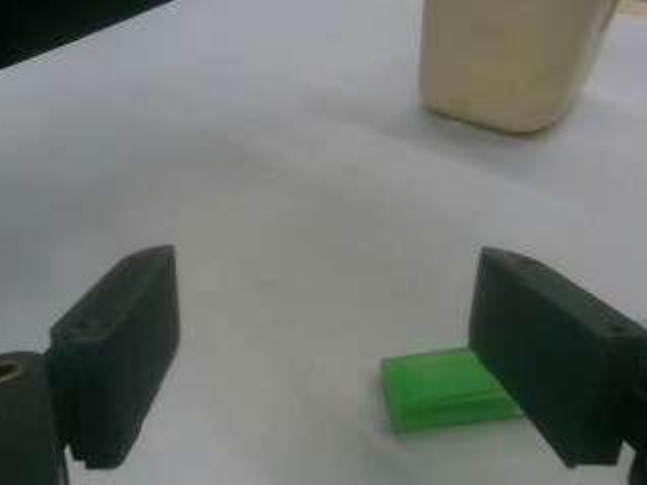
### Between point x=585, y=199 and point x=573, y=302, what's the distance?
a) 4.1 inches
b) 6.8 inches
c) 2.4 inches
b

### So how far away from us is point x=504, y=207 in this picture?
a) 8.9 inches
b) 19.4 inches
a

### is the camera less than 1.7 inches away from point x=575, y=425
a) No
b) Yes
a

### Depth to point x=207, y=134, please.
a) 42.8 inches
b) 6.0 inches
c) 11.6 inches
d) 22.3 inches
c

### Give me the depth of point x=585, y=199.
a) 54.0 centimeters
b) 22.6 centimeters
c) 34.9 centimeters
b

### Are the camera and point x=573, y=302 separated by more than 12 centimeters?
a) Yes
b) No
b

